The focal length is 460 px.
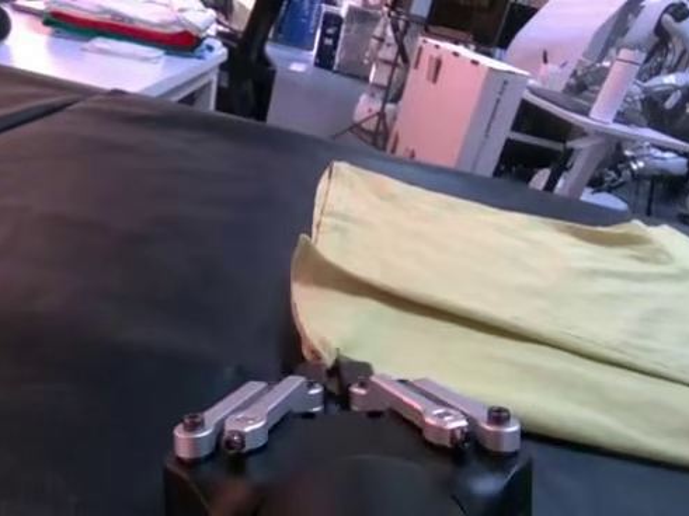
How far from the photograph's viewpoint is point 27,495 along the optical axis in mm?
154

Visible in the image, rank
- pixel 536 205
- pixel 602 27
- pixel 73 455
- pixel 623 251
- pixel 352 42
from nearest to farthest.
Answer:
1. pixel 73 455
2. pixel 623 251
3. pixel 536 205
4. pixel 602 27
5. pixel 352 42

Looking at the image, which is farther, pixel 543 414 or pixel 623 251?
pixel 623 251

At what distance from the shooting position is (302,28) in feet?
23.23

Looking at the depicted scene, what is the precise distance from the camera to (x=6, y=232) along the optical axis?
277 mm

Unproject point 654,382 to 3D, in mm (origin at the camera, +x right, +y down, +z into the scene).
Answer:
(198, 80, 307)

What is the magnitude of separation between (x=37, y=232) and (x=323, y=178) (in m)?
0.27

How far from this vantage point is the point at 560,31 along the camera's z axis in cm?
243.3

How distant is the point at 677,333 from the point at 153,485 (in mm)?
397

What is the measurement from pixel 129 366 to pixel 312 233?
0.631 feet

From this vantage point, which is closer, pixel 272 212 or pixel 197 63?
pixel 272 212

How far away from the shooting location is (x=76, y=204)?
0.33 metres

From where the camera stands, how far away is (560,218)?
1.852 feet

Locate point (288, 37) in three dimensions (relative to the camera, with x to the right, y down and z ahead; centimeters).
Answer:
(-89.7, -347.7, 720.4)

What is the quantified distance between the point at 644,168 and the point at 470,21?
1.00m

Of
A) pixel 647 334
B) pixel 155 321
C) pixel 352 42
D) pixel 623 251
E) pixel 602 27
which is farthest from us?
pixel 352 42

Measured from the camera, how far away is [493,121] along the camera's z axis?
1.21m

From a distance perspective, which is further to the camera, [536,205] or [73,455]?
[536,205]

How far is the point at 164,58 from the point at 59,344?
77.5 cm

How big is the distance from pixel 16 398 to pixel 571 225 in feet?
1.72

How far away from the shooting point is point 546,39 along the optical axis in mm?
2505

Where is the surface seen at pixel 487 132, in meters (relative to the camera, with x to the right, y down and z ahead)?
(0.369, -0.326, 1.224)

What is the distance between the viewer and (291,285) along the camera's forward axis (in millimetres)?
301
